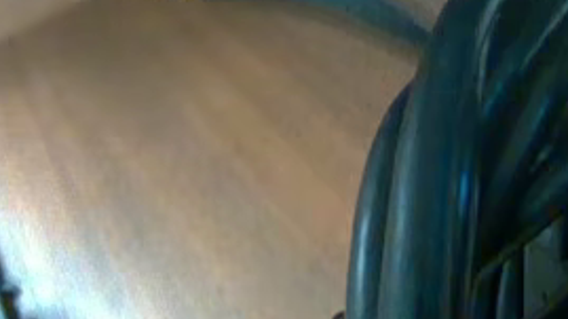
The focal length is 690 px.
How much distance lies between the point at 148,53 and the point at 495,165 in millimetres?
806

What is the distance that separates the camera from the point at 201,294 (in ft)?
1.906

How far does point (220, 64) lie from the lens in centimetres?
80.2

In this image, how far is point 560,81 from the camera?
0.087m

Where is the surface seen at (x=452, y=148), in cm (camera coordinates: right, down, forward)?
(1.8, -0.1, 7.1)

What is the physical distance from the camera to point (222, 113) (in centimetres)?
73.7

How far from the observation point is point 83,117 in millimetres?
803

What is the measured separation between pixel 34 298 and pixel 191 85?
27.3 cm

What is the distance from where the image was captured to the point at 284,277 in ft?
1.858

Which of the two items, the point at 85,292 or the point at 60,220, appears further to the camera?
the point at 60,220

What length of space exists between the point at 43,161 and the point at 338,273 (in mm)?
372

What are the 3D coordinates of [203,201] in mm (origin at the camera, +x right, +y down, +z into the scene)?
(-69, 38, 655)

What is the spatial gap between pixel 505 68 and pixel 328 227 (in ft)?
1.654

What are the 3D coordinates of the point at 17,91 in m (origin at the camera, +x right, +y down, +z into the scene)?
(-0.308, -0.082, 0.876)

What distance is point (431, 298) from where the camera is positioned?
66 millimetres

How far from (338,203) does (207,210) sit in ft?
0.400

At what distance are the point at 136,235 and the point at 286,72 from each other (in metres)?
0.232

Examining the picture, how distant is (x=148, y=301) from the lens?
1.947 ft

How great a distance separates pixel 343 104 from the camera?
690 mm
